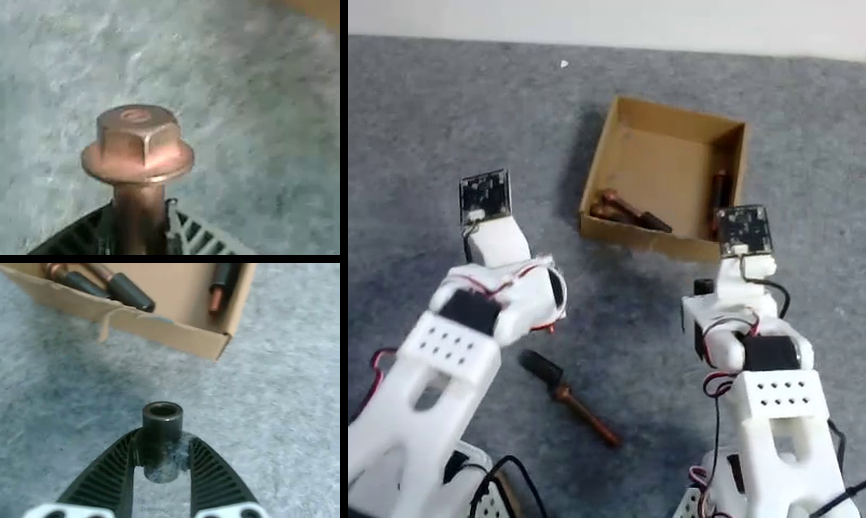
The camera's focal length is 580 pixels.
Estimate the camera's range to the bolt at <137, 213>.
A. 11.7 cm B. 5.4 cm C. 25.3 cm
A

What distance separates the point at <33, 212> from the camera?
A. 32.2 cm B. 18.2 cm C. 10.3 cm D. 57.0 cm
B

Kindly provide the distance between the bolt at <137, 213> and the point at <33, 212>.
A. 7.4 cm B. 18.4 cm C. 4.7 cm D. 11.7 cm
A

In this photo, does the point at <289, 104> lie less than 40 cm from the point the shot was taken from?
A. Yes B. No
A

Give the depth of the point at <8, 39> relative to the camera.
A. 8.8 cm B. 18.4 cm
B

